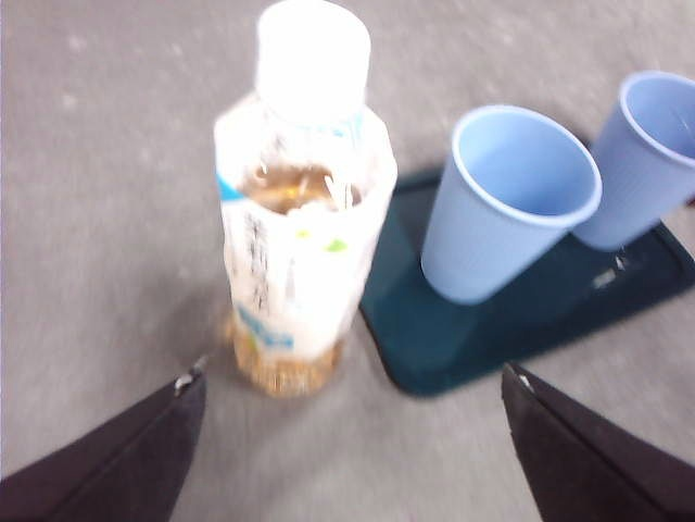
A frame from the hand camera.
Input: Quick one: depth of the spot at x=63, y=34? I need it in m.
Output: 0.426 meters, roughly.
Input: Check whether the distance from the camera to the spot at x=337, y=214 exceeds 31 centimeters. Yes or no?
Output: No
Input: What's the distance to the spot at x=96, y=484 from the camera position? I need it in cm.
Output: Around 7.9 centimeters.
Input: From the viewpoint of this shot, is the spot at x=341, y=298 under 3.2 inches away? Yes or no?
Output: No
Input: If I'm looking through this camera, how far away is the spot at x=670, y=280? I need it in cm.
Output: Roughly 38.1 centimeters from the viewpoint.
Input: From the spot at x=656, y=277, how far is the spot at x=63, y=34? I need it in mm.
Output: Looks like 528 millimeters.
